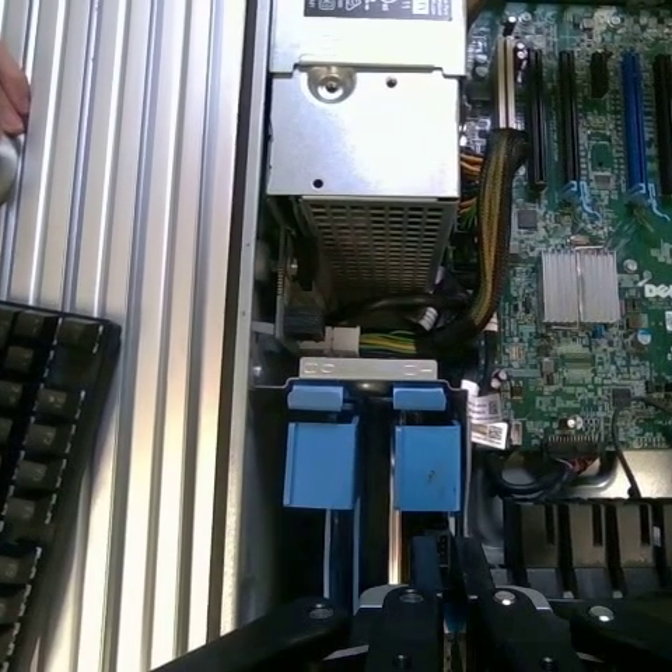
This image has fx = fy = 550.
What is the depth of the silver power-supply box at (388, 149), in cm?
17.8
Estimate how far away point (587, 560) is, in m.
0.23
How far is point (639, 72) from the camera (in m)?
0.35
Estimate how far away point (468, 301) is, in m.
0.26
